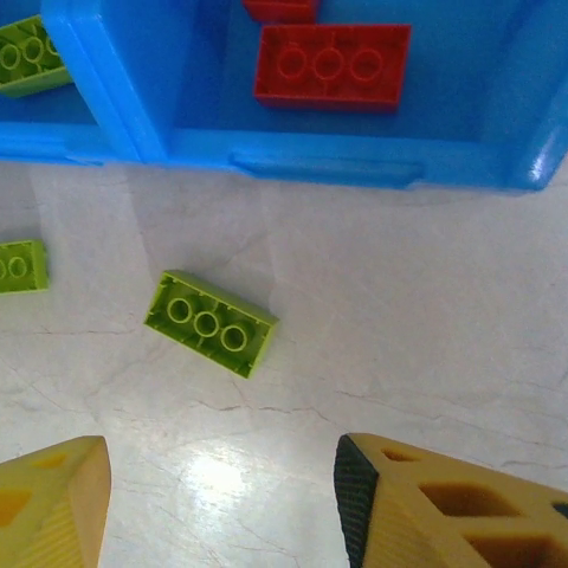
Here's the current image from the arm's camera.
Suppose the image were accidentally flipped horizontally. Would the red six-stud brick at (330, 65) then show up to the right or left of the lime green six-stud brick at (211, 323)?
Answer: left
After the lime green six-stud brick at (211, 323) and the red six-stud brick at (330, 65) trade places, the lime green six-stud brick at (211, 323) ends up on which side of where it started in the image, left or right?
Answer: right
